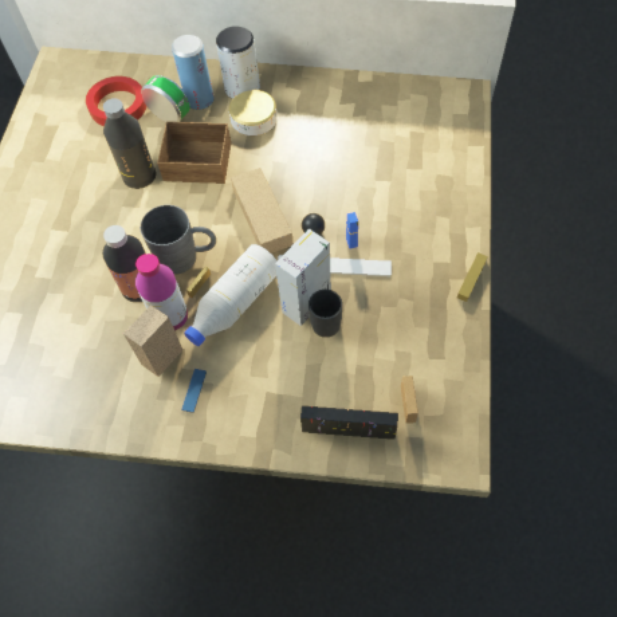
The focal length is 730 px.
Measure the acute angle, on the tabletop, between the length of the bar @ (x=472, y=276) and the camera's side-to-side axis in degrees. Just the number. 62
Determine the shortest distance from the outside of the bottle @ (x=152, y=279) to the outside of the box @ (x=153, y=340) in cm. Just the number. 1.1
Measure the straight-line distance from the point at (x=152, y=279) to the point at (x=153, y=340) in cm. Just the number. 8.4
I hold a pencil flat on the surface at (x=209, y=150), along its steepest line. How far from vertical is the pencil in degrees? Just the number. 90
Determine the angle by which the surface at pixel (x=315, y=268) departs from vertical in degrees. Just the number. 1
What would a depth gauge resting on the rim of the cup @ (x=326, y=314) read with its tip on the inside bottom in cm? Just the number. 5.8
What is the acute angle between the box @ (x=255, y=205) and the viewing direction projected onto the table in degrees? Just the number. 18
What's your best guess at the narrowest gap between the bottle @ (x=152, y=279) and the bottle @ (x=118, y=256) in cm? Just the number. 1.9
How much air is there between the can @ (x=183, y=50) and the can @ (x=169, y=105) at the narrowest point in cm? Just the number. 1.5
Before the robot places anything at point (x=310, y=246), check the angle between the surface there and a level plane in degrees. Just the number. 0
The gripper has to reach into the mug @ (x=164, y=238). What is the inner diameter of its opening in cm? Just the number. 7.2
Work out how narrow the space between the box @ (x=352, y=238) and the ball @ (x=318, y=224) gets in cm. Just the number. 3.6
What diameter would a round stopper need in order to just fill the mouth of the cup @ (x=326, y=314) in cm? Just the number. 4.5
